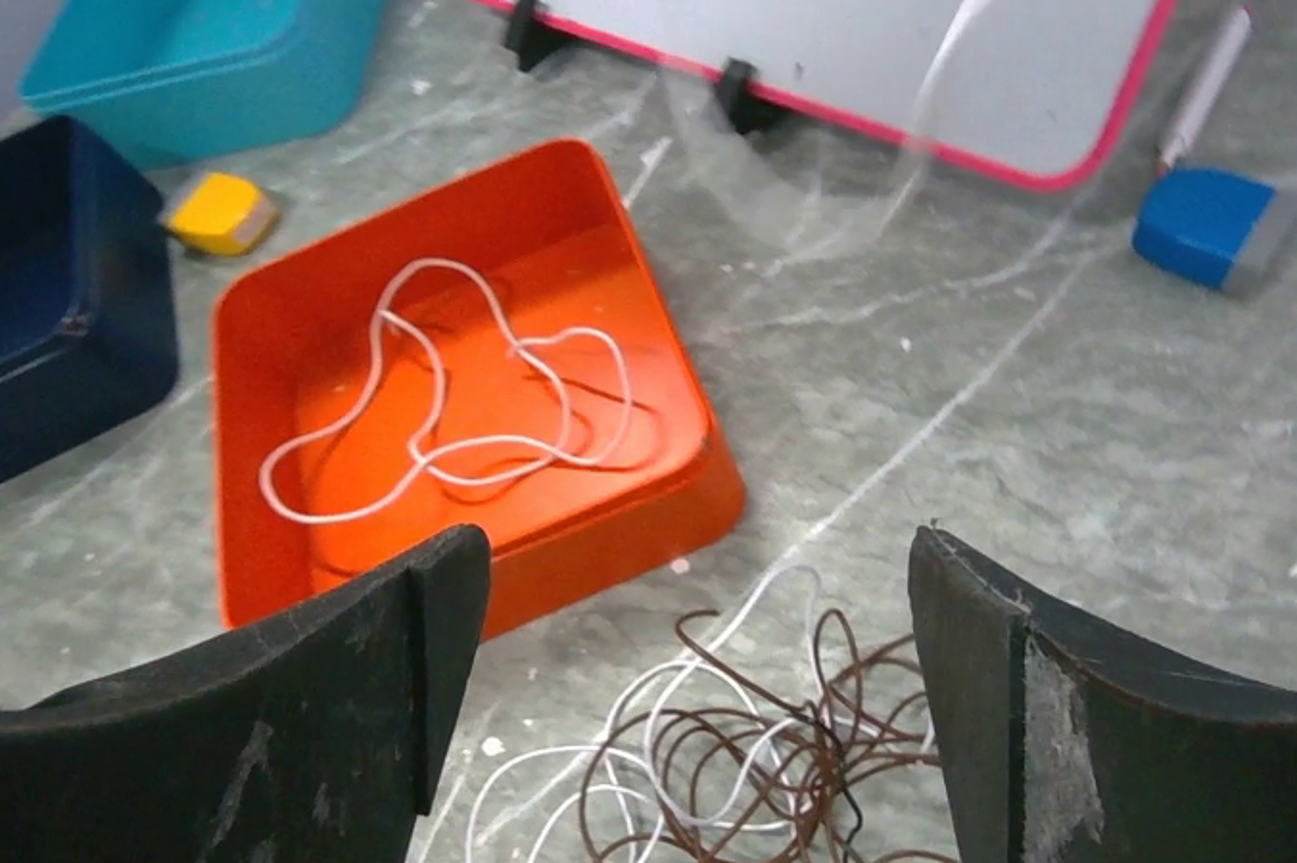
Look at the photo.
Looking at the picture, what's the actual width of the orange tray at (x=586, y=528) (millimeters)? About 195 millimeters
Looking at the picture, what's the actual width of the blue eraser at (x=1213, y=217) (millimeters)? About 52 millimeters
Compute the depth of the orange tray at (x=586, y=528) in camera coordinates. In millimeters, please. About 283 millimeters
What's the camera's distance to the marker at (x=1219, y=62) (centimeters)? About 37.6 centimeters
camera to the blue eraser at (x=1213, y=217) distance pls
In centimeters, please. About 32.4 centimeters
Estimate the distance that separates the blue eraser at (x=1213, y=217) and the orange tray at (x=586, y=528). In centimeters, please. About 26.9 centimeters
